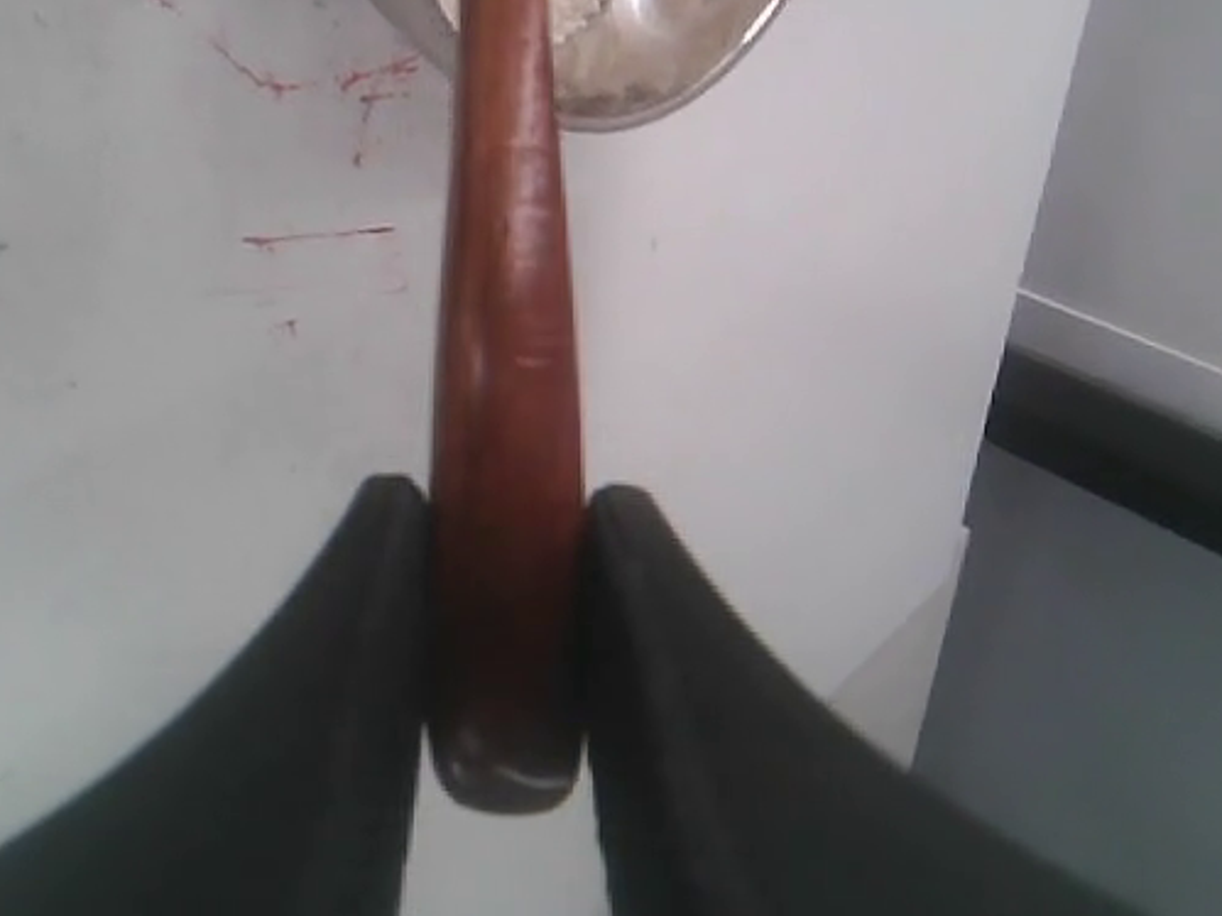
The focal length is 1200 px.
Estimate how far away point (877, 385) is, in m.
0.564
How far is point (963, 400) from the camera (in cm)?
65.1
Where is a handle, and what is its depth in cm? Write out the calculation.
Position in the image: (505, 429)
Edge pixels: (443, 286), (571, 288)
Size in the image = √((571 - 443)² + (288 - 286)²) = 128 px
Actual size ≈ 1.2 cm
Depth = focal length × actual size / size in the image = 1200 × 1.2 / 128 = 11.2 cm
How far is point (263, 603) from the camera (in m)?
0.322
